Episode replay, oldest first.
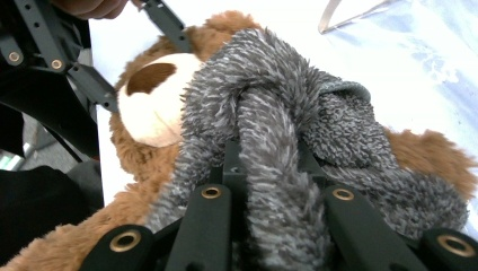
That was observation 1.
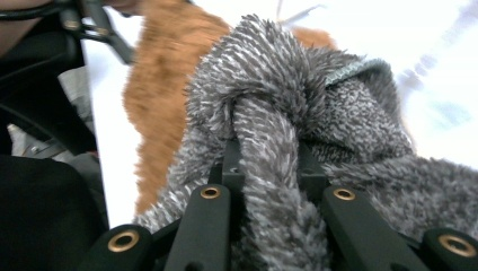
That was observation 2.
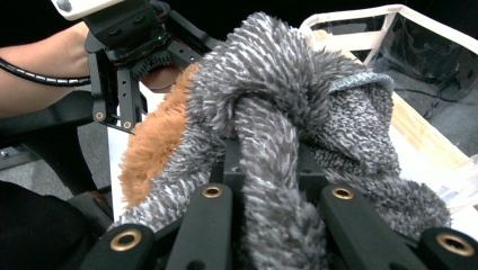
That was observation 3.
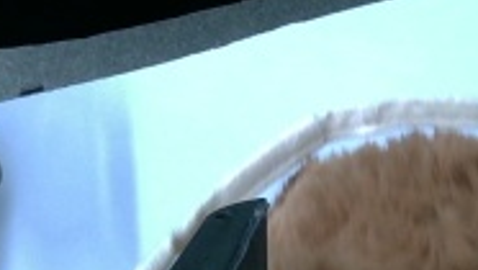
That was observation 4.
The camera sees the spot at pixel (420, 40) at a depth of 43.1 centimeters.
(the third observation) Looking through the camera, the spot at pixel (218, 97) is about 8.5 centimeters away.
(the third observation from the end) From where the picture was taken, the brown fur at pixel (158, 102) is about 18.5 centimeters away.
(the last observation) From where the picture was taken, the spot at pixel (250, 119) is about 42.2 centimeters away.
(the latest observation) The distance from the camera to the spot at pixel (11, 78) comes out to 158.8 centimeters.
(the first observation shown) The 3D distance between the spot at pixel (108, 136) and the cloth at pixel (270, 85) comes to 24.2 centimeters.
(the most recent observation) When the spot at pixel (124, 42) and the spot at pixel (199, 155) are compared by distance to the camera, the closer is the spot at pixel (199, 155).
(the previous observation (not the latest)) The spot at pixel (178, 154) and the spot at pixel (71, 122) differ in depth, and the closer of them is the spot at pixel (178, 154).
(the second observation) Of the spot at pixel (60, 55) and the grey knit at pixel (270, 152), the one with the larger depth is the spot at pixel (60, 55).
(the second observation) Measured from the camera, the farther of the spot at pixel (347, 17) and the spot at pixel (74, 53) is the spot at pixel (74, 53).
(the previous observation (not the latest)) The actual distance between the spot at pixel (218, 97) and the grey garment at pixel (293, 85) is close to 2.6 centimeters.
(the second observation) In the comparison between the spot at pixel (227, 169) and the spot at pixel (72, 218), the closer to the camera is the spot at pixel (227, 169).
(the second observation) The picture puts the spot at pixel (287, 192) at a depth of 6.9 centimeters.
